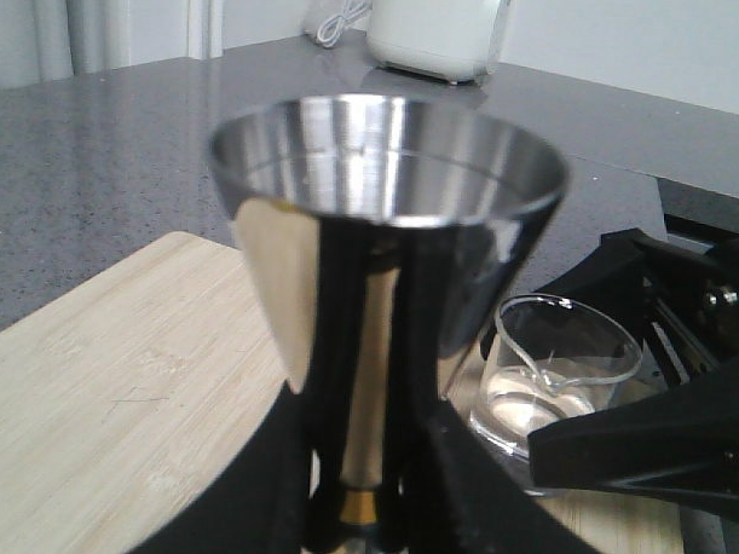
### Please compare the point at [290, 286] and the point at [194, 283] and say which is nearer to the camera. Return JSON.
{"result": "point at [290, 286]"}

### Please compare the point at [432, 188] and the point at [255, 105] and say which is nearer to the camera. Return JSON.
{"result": "point at [432, 188]"}

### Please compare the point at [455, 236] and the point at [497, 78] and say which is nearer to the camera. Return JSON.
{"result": "point at [455, 236]"}

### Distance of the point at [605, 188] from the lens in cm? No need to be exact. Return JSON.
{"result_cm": 62}

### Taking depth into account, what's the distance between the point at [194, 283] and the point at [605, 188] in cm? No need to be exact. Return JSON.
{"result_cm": 47}

